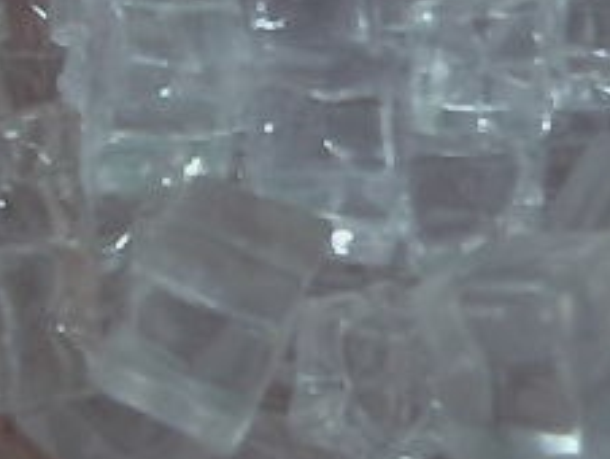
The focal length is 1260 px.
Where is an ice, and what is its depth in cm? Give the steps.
Location: (222, 263)
Endpoints: (156, 416), (252, 196)
Size in pixels = √((252 − 156)² + (416 − 196)²) = 240 px
Physical size ≈ 3.0 cm
Distance from the camera = focal length × physical size ÷ size in pixels = 1260 × 3.0 ÷ 240 = 15.8 cm
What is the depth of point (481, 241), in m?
0.163
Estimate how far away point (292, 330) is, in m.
0.156
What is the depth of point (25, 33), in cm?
19.0
